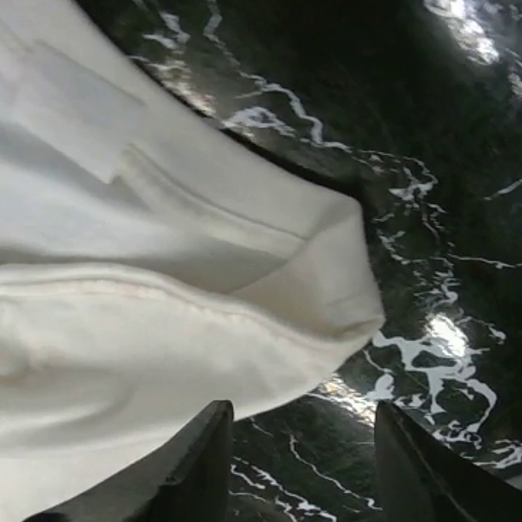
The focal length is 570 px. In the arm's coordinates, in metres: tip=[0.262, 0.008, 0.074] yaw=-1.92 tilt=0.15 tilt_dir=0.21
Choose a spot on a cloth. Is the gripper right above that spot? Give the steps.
Cloth: at (76, 267)
Going straight down, the gripper lands at: (313, 315)
Error right in the picture ~ -0.086 m
Error up in the picture ~ 0.000 m
Picture right, in the arm's axes = (cos(yaw), sin(yaw)) = (cos(-1.92), sin(-1.92)) = (-0.342, -0.940)
Picture up, in the arm's axes = (-sin(yaw), cos(yaw)) = (0.940, -0.342)
Move = error right * picture right + error up * picture up = -0.086 * (-0.342, -0.940) + 0.000 * (0.940, -0.342) = (0.029, 0.081) m
New position = tip + move = (0.262, 0.008) + (0.029, 0.081) = (0.291, 0.089) m
Distance to move = sqrt(0.029**2 + 0.081**2) = 0.086 m
Lined up (within 0.02 m)? 0.086 >= 0.02, so no
